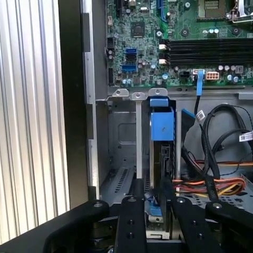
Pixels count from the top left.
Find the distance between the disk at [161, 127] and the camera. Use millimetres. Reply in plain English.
The scene depth at the disk at [161, 127] is 195 mm.
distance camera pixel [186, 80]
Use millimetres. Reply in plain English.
Pixel [186, 80] is at a depth of 321 mm.
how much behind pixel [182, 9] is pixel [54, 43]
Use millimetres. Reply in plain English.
The distance from the camera to pixel [54, 43] minus the distance to pixel [182, 9] comes out to 52 mm.
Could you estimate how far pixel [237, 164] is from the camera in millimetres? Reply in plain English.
The camera is separated from pixel [237, 164] by 281 mm.
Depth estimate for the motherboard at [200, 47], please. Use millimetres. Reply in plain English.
In this image, the depth of the motherboard at [200, 47] is roughly 309 mm.
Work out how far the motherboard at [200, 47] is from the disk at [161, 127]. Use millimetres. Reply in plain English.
The distance separating the motherboard at [200, 47] and the disk at [161, 127] is roughly 184 mm.
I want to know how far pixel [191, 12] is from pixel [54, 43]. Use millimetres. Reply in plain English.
Straight-line distance, pixel [191, 12] to pixel [54, 43]: 231 mm.
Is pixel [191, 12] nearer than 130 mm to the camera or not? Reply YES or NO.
NO
